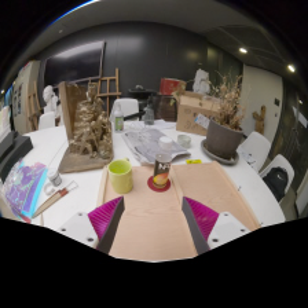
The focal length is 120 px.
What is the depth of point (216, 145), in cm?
58.5
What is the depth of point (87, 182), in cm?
41.4
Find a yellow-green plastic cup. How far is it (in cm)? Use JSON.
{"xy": [121, 176], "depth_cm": 34.7}
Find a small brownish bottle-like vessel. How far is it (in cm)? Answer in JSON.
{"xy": [161, 172], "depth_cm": 38.9}
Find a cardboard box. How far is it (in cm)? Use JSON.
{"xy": [200, 110], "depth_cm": 79.5}
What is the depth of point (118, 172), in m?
0.421
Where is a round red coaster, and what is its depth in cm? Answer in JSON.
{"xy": [160, 189], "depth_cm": 42.8}
